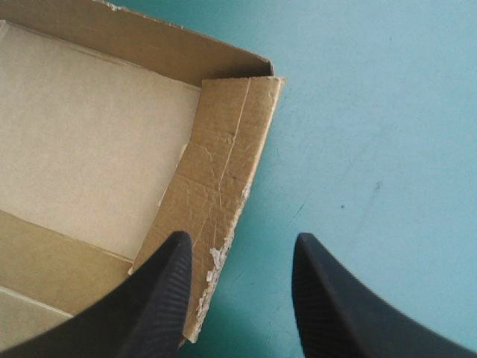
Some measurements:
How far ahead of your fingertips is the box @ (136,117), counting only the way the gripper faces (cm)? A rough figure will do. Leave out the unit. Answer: 23
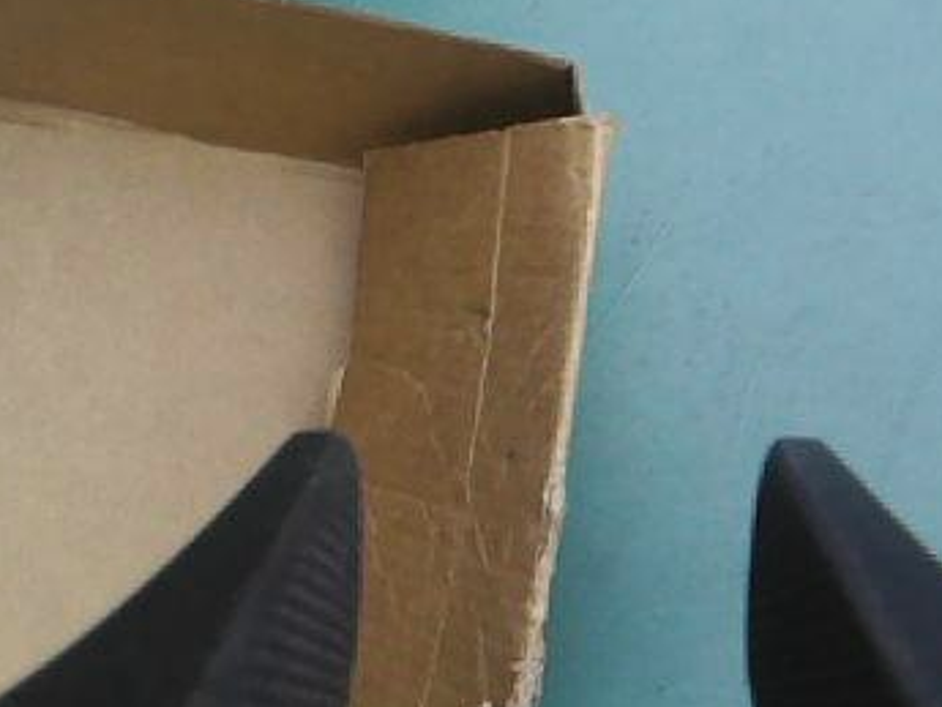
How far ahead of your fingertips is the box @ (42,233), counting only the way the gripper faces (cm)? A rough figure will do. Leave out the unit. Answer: 24
